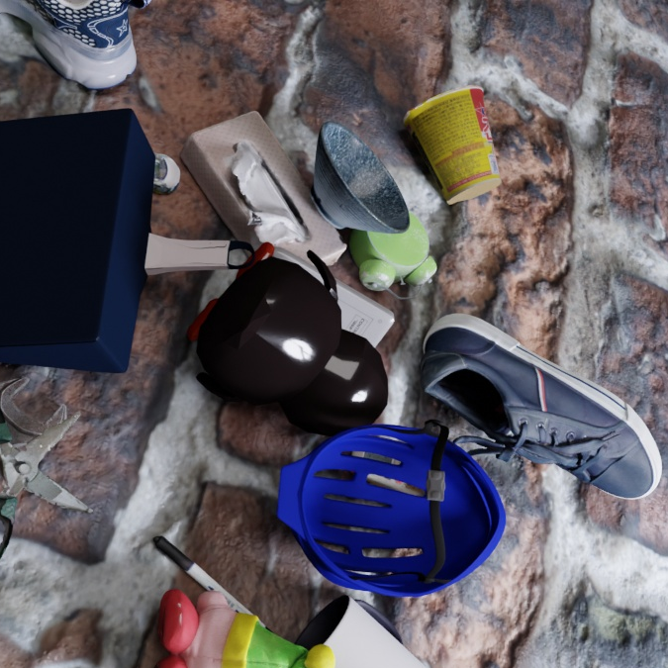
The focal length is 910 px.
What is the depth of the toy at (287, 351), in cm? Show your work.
Endpoints: (196, 377), (386, 377)
Physical size ~ 17.3 cm
Apparent size = 386 - 196 = 190 px
Depth = focal length * physical size / apparent size = 910 * 17.3 / 190 = 82.9 cm
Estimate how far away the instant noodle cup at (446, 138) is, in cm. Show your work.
Endpoints: (440, 94), (471, 199)
Physical size ~ 12.8 cm
Apparent size = sqrt((471 - 440)**2 + (199 - 94)**2) = 109 px
Depth = focal length * physical size / apparent size = 910 * 12.8 / 109 = 106.9 cm
